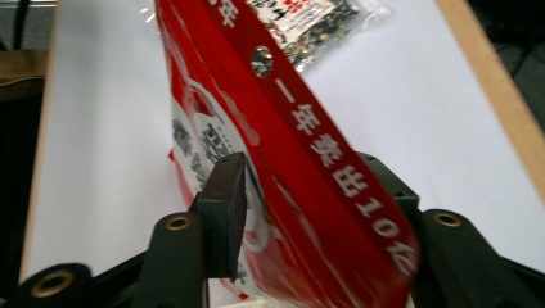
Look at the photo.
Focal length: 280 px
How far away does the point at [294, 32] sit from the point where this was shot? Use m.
About 0.337 m.
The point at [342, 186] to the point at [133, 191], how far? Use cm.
It comes to 24.9 cm.
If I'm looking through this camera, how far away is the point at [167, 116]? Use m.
That's 0.294 m.
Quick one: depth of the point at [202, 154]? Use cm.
The camera is 15.3 cm from the point at [202, 154].
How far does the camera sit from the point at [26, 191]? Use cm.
It's about 29.8 cm away.
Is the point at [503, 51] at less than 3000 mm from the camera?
yes
